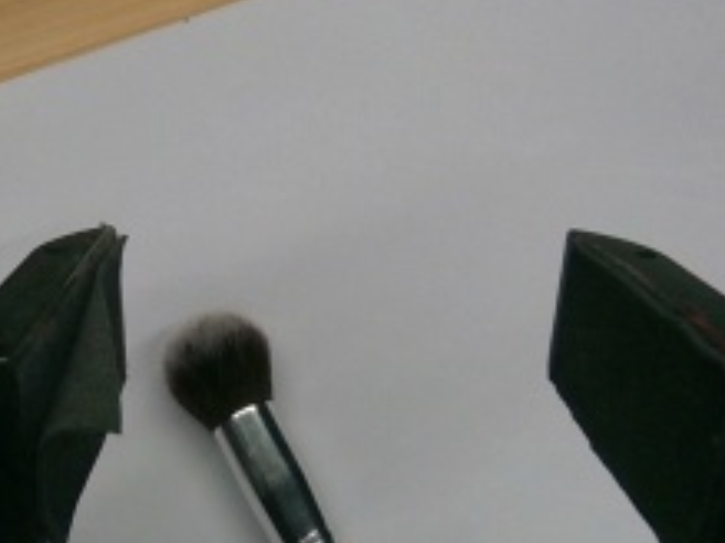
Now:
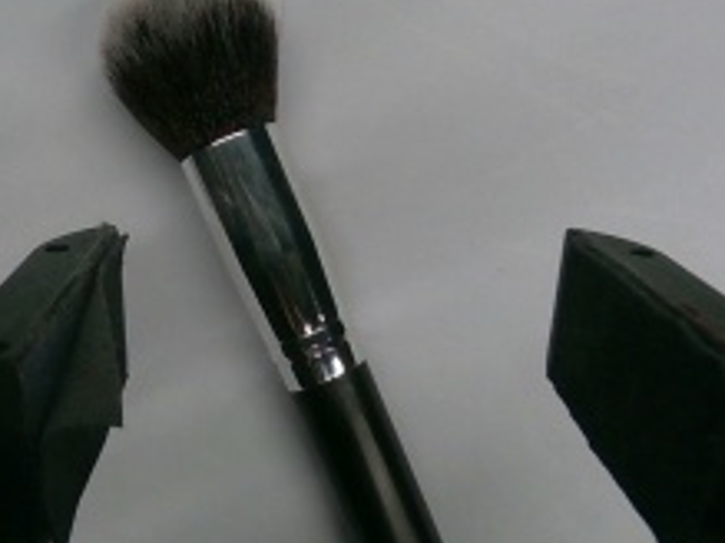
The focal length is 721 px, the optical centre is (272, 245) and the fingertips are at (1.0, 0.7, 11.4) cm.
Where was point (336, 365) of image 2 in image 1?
out of view
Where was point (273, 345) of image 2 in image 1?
out of view
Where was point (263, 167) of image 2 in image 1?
[266, 427]
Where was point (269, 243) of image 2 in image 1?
[275, 475]
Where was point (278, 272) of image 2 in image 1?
[282, 494]
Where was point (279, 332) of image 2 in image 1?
[286, 540]
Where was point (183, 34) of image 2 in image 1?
[213, 350]
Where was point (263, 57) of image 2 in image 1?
[262, 360]
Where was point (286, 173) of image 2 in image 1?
[283, 433]
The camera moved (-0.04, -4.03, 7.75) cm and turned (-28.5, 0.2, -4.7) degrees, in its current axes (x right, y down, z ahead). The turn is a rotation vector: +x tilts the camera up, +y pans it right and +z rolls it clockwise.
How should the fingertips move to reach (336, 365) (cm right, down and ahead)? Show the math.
In image 1: out of view, so can't triangulate
Estimated depth ≈ 14.1 cm
Right of the camera = (x - centre x) × depth / focal length = (336 - 272) × 14.1 / 721 = 1.3 cm
Down from the camera = (y - centre y) × depth / focal length = (365 - 245) × 14.1 / 721 = 2.3 cm
From the fingertips = (right, down, depth) - fingertips = (1.3, 2.3, 14.1) - (1.0, 0.7, 11.4) = (0.3, 1.6, 2.7) cm
Would the fingertips close on that exact spot? no
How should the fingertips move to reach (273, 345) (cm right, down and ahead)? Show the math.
In image 1: out of view, so can't triangulate
Estimated depth ≈ 14.3 cm
Right of the camera = (x - centre x) × depth / focal length = (273 - 272) × 14.3 / 721 = 0.0 cm
Down from the camera = (y - centre y) × depth / focal length = (345 - 245) × 14.3 / 721 = 2.0 cm
From the fingertips = (right, down, depth) - fingertips = (0.0, 2.0, 14.3) - (1.0, 0.7, 11.4) = (-1.0, 1.3, 2.9) cm
Would the fingertips close on that exact spot? no
